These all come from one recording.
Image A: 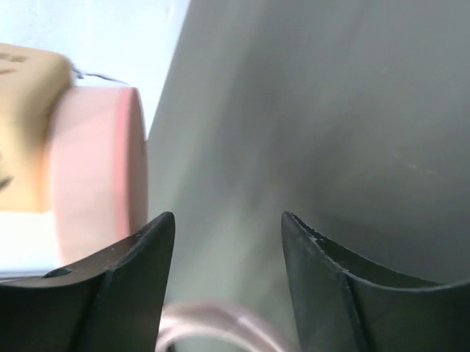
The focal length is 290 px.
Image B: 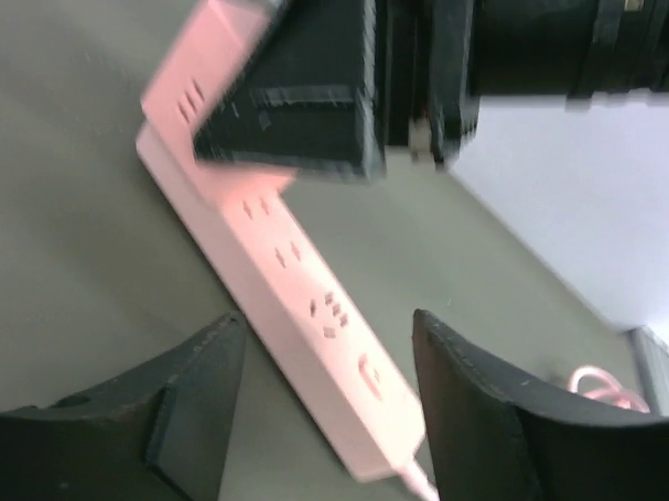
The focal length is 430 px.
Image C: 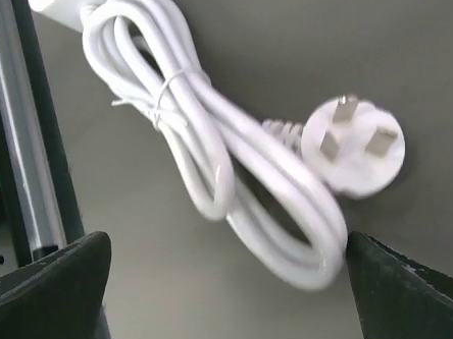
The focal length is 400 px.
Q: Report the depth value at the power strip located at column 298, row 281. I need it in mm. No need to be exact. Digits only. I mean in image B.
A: 193
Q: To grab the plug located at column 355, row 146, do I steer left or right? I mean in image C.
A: right
